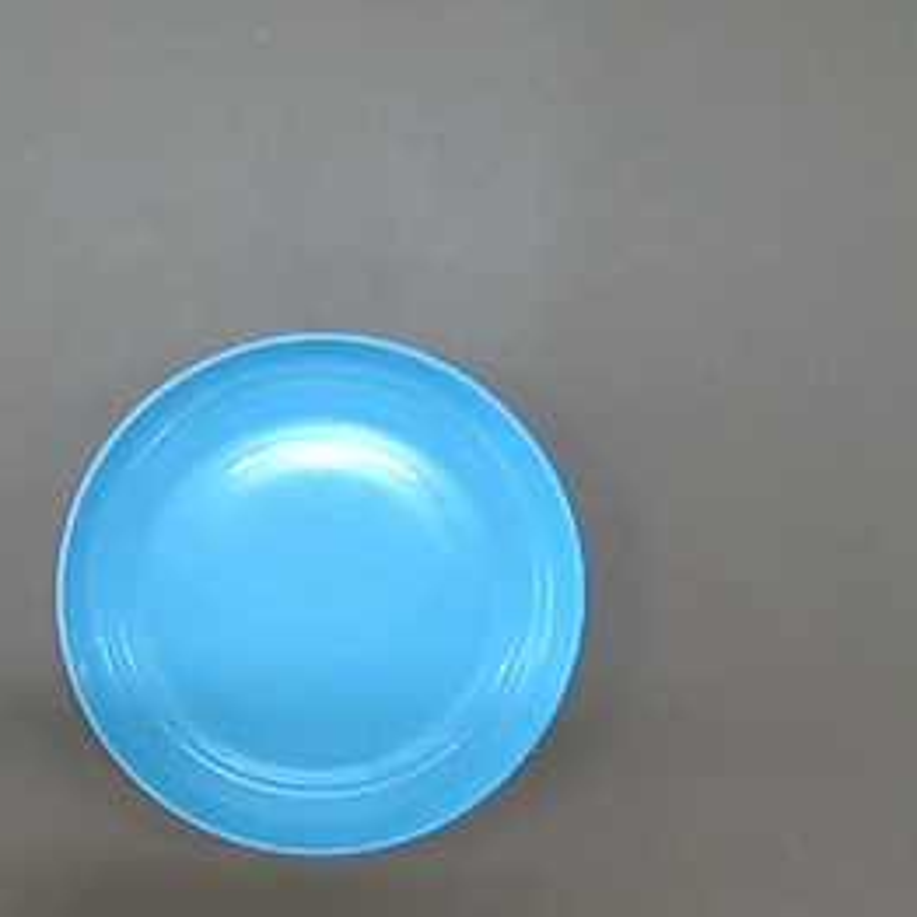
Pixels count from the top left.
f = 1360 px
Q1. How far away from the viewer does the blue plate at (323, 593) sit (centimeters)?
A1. The blue plate at (323, 593) sits about 52.6 centimeters away.

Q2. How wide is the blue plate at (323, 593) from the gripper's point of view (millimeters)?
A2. 197 millimeters or so.

